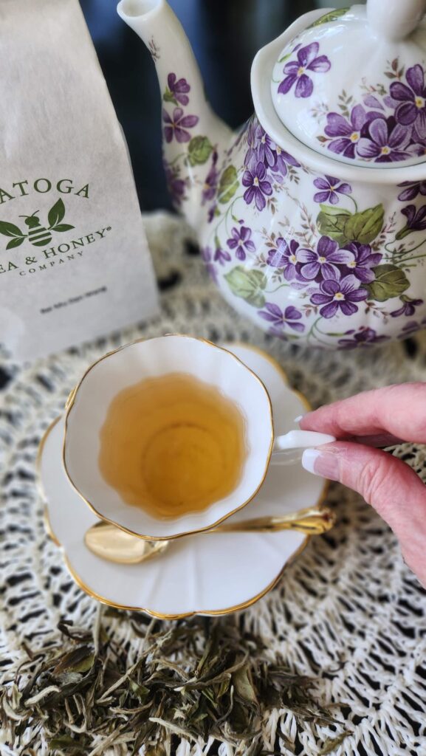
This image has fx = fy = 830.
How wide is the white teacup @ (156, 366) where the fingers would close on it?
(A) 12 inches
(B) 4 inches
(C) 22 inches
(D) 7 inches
B

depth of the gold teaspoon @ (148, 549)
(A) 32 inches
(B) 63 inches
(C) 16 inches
C

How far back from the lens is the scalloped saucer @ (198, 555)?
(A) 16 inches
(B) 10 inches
A

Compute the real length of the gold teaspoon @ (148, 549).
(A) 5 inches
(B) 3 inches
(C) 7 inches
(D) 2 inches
A

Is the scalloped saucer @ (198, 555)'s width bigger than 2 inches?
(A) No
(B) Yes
B

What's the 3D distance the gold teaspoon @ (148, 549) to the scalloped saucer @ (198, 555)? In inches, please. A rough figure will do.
1 inch.

